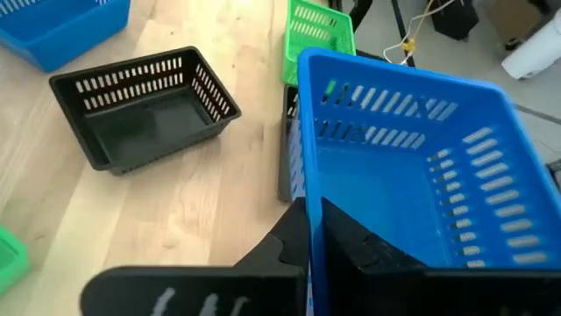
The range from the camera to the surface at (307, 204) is 92 millimeters.
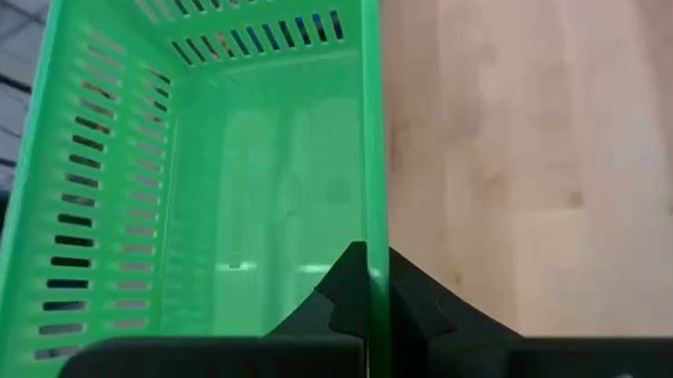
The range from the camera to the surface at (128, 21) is 179 millimeters.
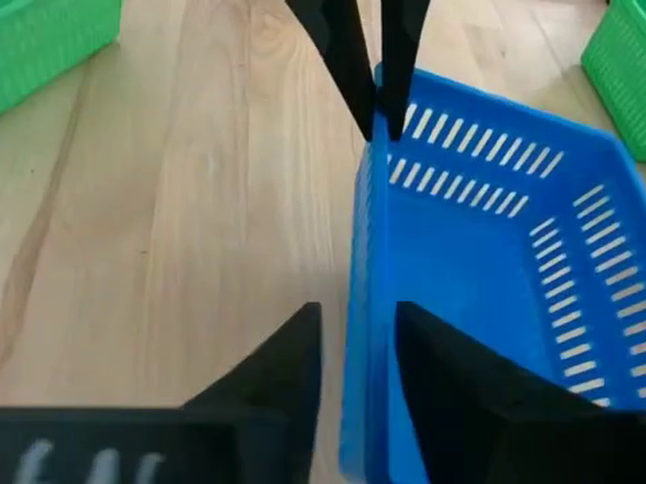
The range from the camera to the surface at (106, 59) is 264 millimeters.
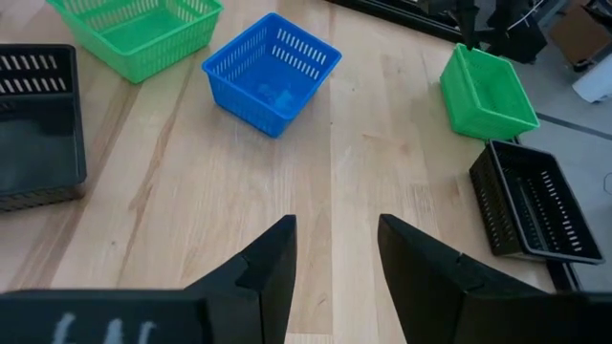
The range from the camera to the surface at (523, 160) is 424 millimeters.
